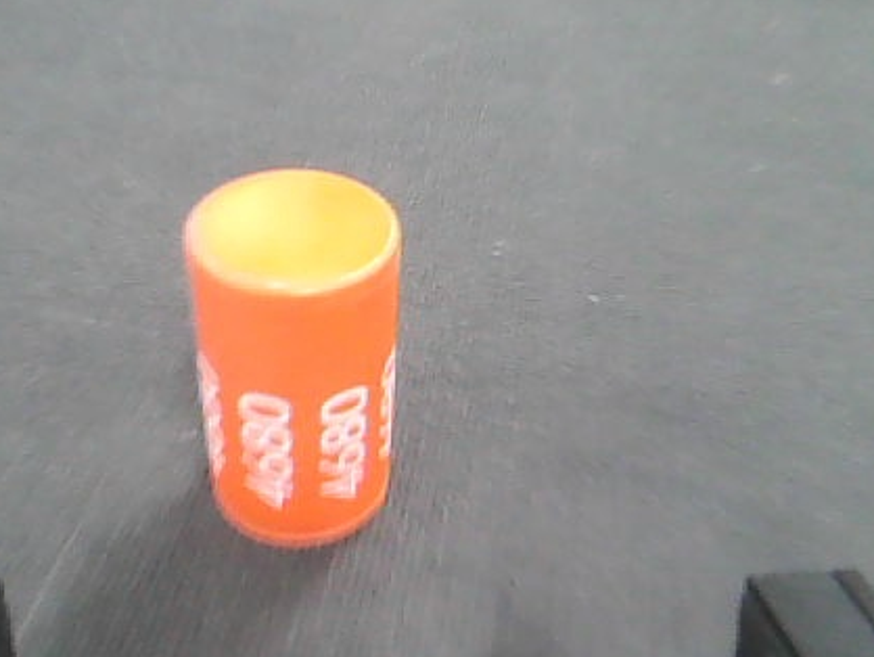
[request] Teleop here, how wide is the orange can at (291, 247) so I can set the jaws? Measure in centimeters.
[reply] Probably around 4.1cm.
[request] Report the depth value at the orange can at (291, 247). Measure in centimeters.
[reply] 19.9cm or so.
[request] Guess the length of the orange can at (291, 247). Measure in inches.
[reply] I'd guess 3.3in.
